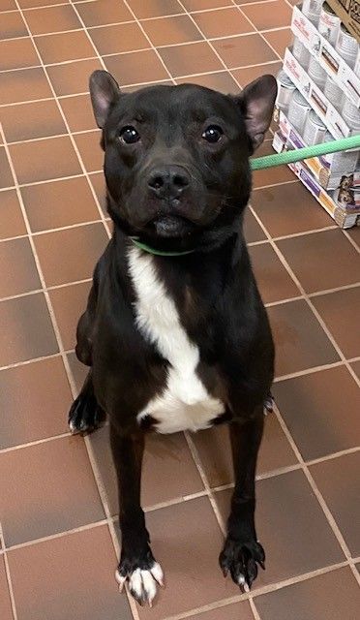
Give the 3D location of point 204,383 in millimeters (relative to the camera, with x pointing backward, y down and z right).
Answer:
(-1301, 136, 46)

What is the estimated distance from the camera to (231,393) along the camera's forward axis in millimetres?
1334

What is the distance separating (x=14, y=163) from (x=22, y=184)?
132 mm

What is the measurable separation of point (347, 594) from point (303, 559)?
0.12 metres

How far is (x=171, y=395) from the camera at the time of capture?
4.29 ft

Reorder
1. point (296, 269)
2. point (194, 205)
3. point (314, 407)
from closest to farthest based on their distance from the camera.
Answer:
point (194, 205) → point (314, 407) → point (296, 269)

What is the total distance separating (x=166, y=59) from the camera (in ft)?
9.98

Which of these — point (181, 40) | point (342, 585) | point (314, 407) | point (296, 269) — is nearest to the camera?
point (342, 585)

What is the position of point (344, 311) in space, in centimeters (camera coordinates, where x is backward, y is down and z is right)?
(-212, 0, 50)

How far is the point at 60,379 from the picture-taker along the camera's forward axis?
1957 mm

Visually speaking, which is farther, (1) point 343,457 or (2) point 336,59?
(2) point 336,59

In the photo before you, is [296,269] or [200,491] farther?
[296,269]

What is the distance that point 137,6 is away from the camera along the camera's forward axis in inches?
134

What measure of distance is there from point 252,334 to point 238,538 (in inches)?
21.6

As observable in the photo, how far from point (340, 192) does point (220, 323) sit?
1248 mm

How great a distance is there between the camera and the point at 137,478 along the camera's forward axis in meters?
1.48

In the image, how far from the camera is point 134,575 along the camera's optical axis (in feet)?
5.06

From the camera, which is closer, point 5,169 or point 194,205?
point 194,205

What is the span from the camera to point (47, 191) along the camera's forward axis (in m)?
2.50

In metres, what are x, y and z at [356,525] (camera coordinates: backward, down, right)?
(-1.65, 0.51, 0.42)

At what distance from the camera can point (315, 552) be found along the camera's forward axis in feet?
5.28

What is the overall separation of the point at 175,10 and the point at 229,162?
2484 mm

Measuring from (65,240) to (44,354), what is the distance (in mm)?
478
